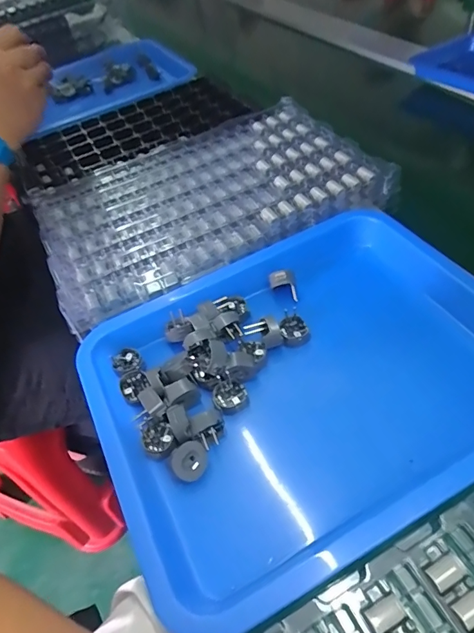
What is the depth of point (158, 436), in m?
0.333
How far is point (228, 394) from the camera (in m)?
0.351
